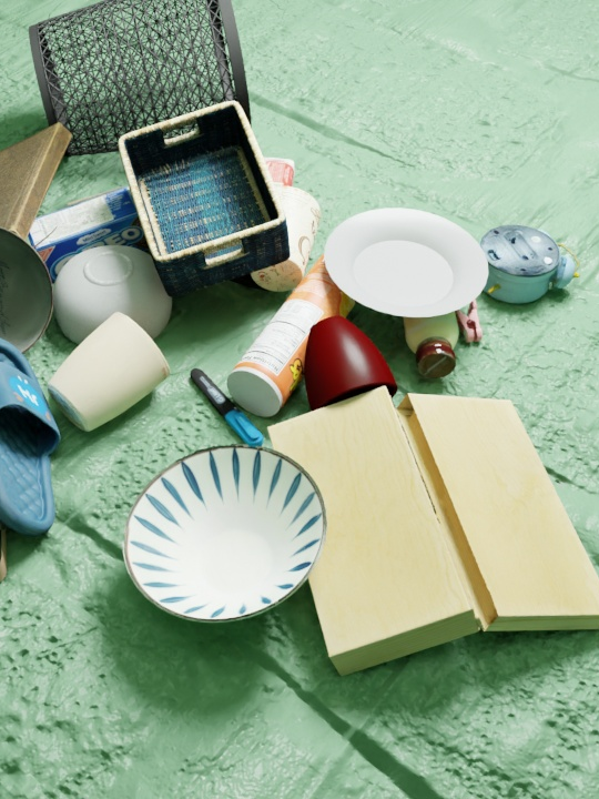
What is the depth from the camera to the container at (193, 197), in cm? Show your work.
Edges: (180, 116), (231, 280)
Physical size across the view: about 18.6 cm
Apparent size = sqrt((231 - 180)^2 + (280 - 116)^2) = 172 px
Focal length: about 1020 px
Depth = focal length * physical size / apparent size = 1020 * 18.6 / 172 = 110.3 cm
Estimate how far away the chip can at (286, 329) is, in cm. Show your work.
Edges: (334, 284), (242, 407)
Physical size across the view: about 16.3 cm
Apparent size = sqrt((334 - 242)^2 + (407 - 284)^2) = 154 px
Depth = focal length * physical size / apparent size = 1020 * 16.3 / 154 = 108.0 cm
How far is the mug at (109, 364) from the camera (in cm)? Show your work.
Edges: (64, 413), (150, 337)
Physical size across the view: about 11.7 cm
Apparent size = sqrt((150 - 64)^2 + (413 - 337)^2) = 115 px
Depth = focal length * physical size / apparent size = 1020 * 11.7 / 115 = 103.8 cm
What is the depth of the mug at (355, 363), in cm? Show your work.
Edges: (306, 393), (394, 377)
Physical size across the view: about 9.0 cm
Apparent size = sqrt((394 - 306)^2 + (393 - 377)^2) = 89 px
Depth = focal length * physical size / apparent size = 1020 * 9.0 / 89 = 103.1 cm
